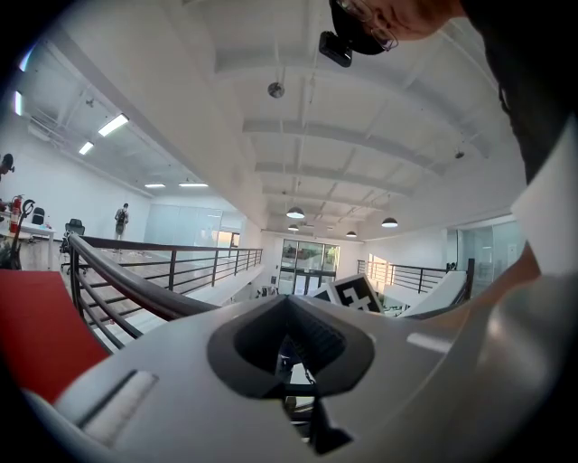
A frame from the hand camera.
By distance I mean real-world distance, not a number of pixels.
pixel 171,218–pixel 251,163 distance: 4.23 metres
pixel 409,260–pixel 364,211 distance: 2.89 metres
pixel 354,162–pixel 181,218 distance: 6.46 metres
pixel 181,218 depth from viewpoint: 4.75 metres
